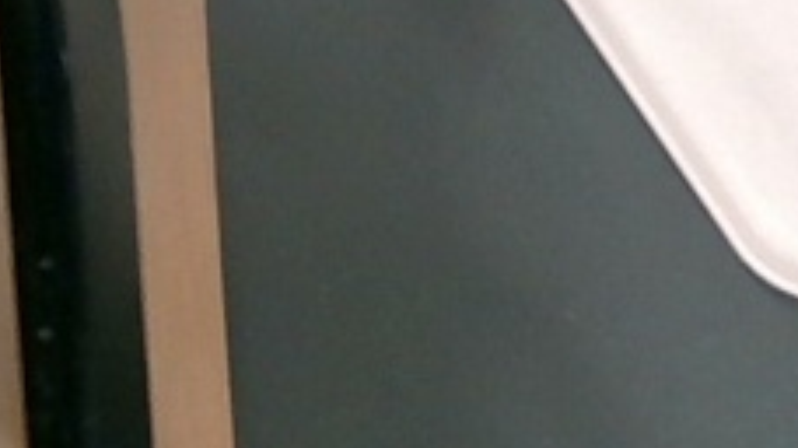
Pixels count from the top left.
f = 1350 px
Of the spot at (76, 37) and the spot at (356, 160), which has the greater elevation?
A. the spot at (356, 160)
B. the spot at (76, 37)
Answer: B
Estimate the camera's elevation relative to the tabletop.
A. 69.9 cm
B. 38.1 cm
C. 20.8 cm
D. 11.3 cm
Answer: B
